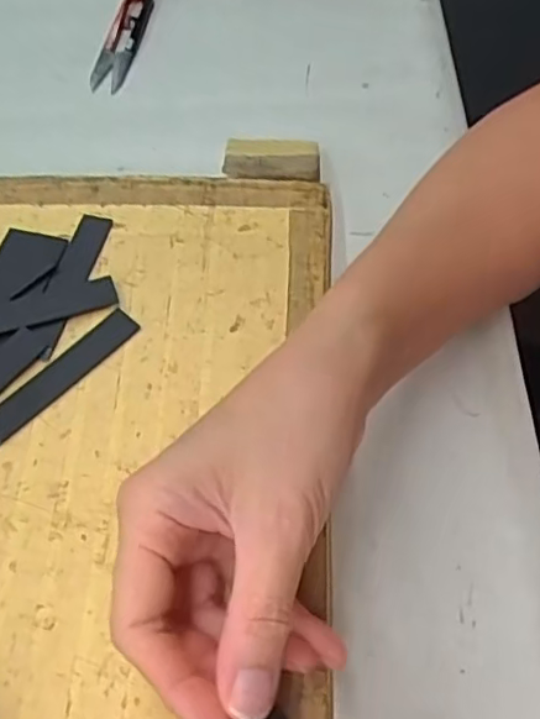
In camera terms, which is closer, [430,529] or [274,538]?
[274,538]

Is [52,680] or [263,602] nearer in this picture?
[263,602]

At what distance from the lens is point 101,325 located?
34.6 centimetres

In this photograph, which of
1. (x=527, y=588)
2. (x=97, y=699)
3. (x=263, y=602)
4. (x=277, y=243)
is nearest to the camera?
(x=263, y=602)

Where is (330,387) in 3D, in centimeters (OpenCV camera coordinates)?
(2.0, 1.0, 23.6)

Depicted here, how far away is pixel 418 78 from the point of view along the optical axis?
47.0 cm

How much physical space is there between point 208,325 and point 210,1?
0.969 feet

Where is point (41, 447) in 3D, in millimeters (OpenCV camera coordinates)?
(-103, 40, 310)

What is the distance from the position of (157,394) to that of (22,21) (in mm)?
347

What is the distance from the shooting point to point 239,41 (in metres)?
0.490

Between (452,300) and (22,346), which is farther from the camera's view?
(22,346)

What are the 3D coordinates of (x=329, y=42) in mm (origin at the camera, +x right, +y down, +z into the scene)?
(39, -209, 488)

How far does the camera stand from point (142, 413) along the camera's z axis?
12.60 inches

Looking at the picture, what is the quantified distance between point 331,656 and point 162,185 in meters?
0.268

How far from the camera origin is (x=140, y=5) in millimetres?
507

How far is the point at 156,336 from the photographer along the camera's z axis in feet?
1.125

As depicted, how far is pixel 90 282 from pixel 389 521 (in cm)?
18.9

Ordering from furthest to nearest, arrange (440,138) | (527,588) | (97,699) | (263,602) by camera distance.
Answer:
(440,138) → (527,588) → (97,699) → (263,602)

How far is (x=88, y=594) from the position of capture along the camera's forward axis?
27.3cm

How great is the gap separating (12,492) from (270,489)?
137 mm

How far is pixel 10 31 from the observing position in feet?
1.680

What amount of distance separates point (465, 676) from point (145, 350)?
0.200 m

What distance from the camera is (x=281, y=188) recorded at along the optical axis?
39.9 cm
